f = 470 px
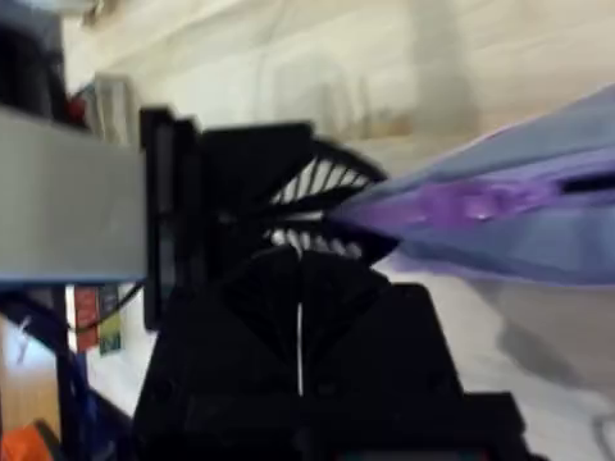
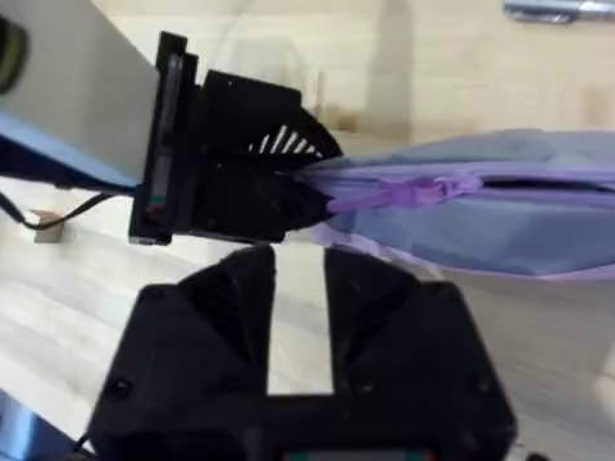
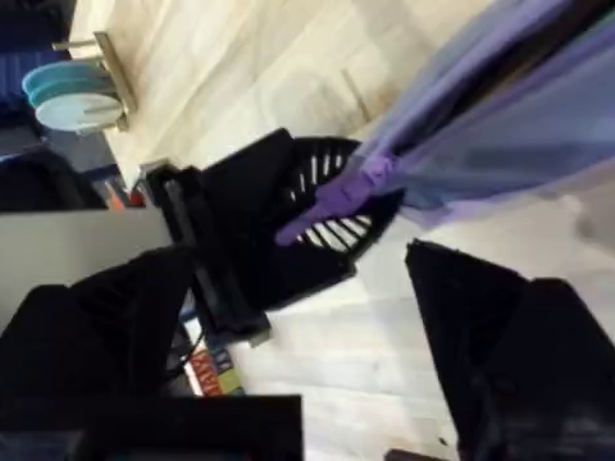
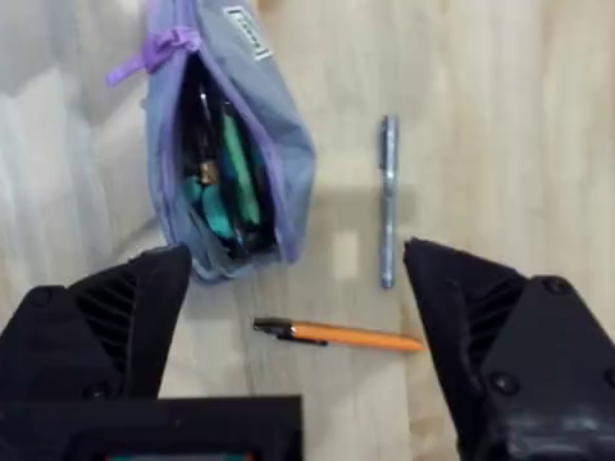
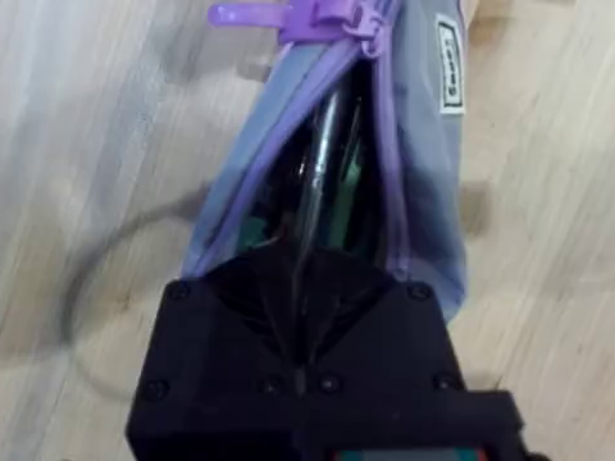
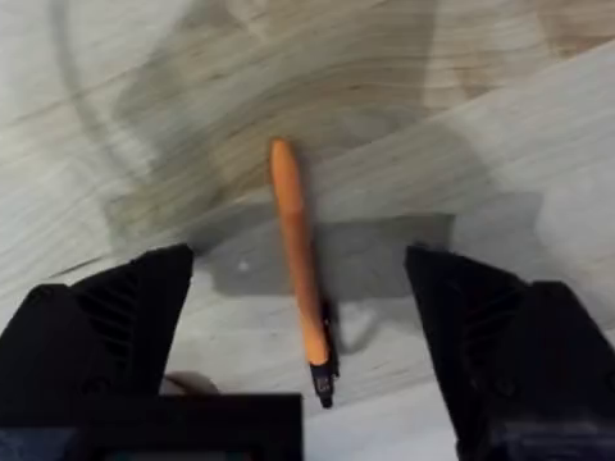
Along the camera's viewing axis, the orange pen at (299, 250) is 20 cm out.
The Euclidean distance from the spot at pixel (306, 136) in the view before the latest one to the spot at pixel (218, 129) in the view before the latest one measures 8 cm.
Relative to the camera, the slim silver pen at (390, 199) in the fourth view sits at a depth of 38 cm.
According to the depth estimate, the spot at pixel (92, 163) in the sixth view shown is 19 cm from the camera.
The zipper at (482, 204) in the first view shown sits 17 cm from the camera.
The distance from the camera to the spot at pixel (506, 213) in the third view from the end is 40 cm.
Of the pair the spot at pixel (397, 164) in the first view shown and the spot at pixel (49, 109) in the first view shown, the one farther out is the spot at pixel (397, 164) in the first view shown.
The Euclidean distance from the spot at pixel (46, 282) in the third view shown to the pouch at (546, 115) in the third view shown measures 20 cm.
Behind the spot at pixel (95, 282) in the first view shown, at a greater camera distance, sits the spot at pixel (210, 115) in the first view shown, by 29 cm.
